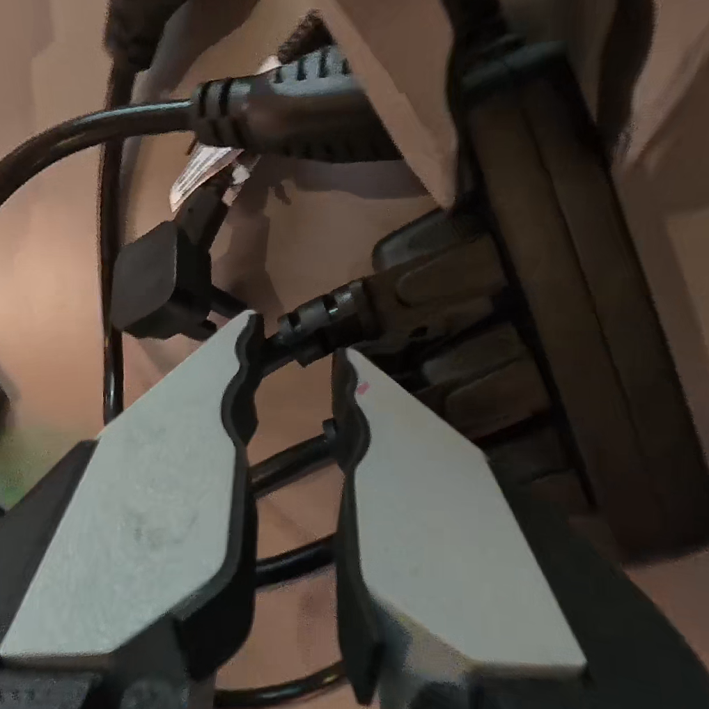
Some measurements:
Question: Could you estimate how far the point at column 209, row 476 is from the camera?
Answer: 8.6 cm

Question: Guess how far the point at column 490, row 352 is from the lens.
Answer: 13.8 cm

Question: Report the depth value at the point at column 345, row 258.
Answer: 19.1 cm

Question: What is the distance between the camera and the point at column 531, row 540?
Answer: 8.0 cm

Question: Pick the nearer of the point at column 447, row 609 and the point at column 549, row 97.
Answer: the point at column 447, row 609

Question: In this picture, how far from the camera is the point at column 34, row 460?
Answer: 30.8 cm

